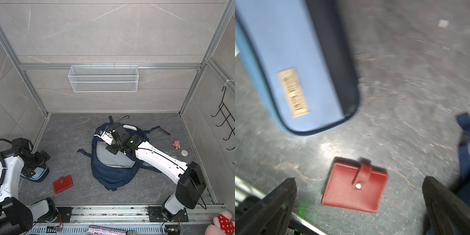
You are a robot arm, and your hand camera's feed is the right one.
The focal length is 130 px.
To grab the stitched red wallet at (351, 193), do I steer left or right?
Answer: Confirmed: left.
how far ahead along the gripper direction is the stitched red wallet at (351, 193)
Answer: 84 mm more.
